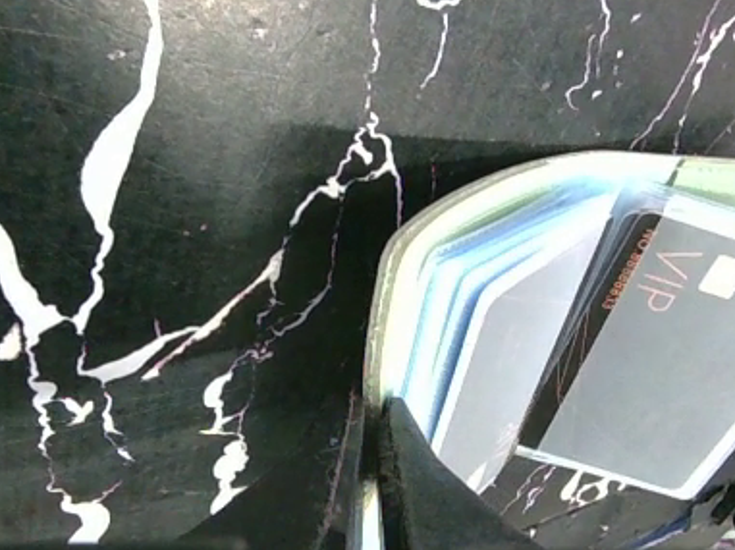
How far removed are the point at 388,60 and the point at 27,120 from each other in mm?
58

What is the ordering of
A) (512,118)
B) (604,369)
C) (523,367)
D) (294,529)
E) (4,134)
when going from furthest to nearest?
(604,369), (523,367), (512,118), (4,134), (294,529)

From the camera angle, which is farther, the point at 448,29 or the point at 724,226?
the point at 724,226

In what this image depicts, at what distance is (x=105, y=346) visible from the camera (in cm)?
13.7

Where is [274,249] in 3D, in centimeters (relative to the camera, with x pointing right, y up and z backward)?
(-1.7, 0.5, -14.3)

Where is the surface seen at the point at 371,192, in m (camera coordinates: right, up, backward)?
(0.001, 0.016, -0.146)

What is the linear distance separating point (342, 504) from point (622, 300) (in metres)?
0.123

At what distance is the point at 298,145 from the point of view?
131mm

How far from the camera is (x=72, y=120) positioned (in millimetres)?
109

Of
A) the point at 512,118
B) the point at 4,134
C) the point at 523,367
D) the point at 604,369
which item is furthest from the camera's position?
the point at 604,369

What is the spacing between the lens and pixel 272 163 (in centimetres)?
13.1

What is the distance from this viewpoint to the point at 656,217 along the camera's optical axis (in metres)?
0.174

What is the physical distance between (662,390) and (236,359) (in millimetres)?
118

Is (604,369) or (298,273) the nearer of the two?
(298,273)

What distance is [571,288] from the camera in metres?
0.175

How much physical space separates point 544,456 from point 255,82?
15.2cm

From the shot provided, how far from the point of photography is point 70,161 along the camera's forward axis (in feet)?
0.368

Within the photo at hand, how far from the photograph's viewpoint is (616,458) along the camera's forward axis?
0.220 meters

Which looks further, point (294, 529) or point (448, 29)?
point (448, 29)

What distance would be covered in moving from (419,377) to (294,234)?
0.118 ft

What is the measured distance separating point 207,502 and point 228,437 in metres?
0.023

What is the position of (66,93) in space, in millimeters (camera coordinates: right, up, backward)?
(-42, 25, -106)

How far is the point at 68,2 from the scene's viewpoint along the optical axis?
0.325 feet
